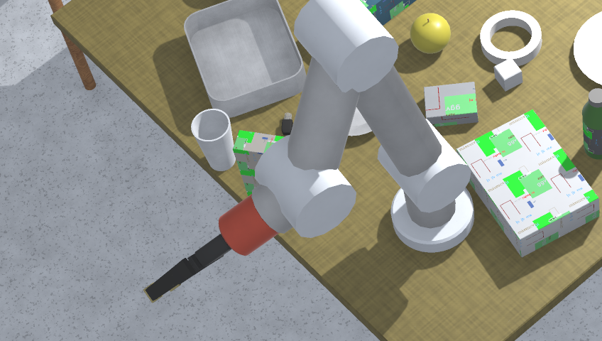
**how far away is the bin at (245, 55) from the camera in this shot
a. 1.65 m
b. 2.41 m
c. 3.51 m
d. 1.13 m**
c

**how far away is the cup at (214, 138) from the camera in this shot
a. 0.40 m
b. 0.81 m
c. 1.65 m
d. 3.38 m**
d

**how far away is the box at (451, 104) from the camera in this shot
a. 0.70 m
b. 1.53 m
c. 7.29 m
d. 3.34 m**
d

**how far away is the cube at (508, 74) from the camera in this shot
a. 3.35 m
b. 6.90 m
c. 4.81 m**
a

